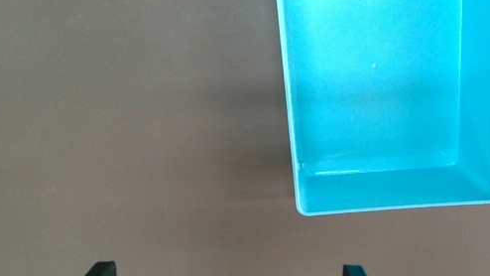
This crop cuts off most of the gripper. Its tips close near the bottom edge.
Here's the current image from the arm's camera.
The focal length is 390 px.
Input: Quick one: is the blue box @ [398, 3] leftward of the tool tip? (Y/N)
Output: N.
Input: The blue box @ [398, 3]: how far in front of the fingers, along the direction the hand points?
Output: 34.2cm.
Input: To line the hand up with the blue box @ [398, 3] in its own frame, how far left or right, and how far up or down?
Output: Right 19.1cm; up 18.7cm.
